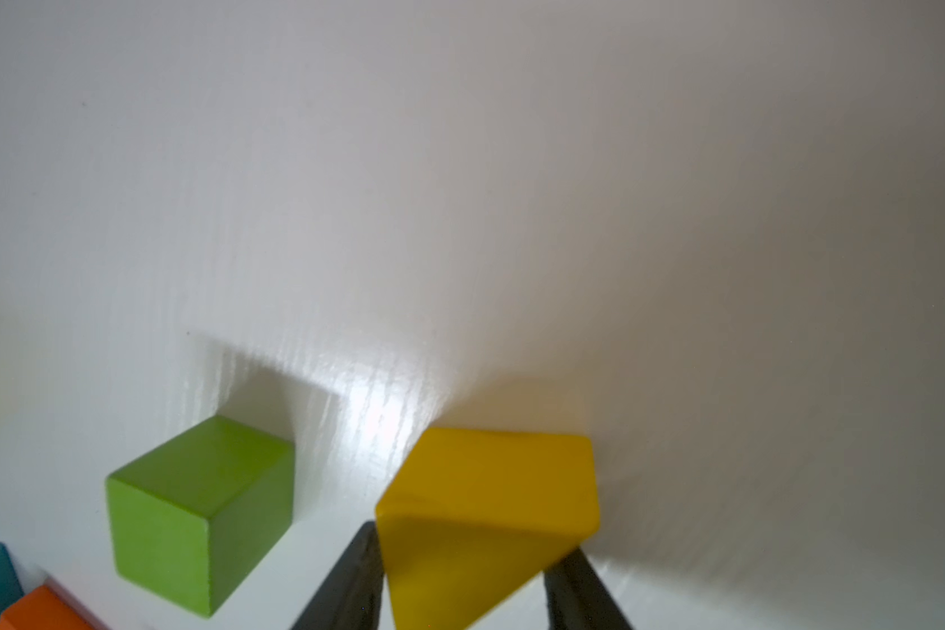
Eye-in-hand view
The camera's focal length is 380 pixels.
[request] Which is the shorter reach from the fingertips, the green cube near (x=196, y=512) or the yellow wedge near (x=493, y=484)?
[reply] the yellow wedge
